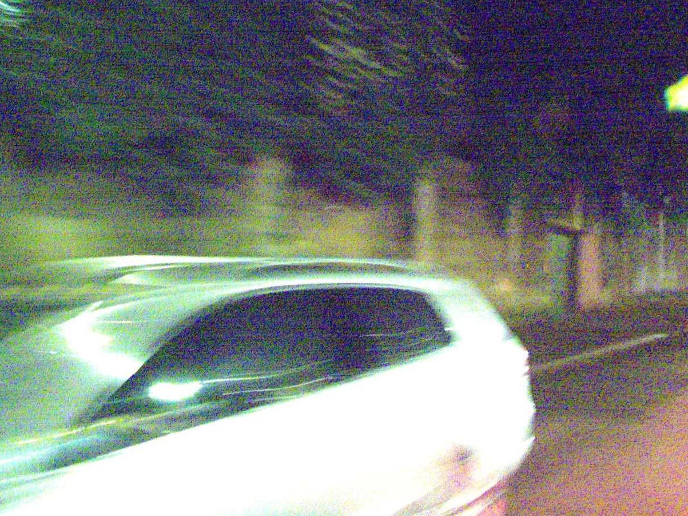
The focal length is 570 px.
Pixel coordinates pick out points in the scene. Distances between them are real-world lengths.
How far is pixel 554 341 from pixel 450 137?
146 inches

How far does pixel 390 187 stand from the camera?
915 cm

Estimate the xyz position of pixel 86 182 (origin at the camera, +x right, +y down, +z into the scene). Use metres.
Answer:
(-2.69, -0.76, 5.60)

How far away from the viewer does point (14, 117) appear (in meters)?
4.89

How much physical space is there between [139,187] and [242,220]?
57.7 inches

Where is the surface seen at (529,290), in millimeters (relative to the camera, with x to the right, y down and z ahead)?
(3955, 685, 13040)

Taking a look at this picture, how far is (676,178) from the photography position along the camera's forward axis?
20106mm

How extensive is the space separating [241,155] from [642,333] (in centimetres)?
864

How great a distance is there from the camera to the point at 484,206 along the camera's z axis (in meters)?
11.7

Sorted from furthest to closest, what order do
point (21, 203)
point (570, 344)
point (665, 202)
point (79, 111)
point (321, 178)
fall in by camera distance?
1. point (665, 202)
2. point (570, 344)
3. point (321, 178)
4. point (79, 111)
5. point (21, 203)

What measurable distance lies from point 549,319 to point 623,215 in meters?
6.39

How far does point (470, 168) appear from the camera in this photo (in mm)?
11606

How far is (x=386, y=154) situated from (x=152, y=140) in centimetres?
374

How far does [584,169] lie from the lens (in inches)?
674

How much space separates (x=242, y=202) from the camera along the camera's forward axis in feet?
23.3

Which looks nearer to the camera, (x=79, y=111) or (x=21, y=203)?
(x=21, y=203)

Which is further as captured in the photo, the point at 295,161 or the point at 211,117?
the point at 295,161

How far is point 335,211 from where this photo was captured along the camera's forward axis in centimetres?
838

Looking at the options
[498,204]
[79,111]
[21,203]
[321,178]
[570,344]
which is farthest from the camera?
[498,204]

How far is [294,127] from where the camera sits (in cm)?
692

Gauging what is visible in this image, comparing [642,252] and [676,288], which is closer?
[642,252]

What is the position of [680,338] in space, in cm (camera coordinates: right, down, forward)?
(624, 146, 1170)

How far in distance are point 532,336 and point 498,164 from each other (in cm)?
338
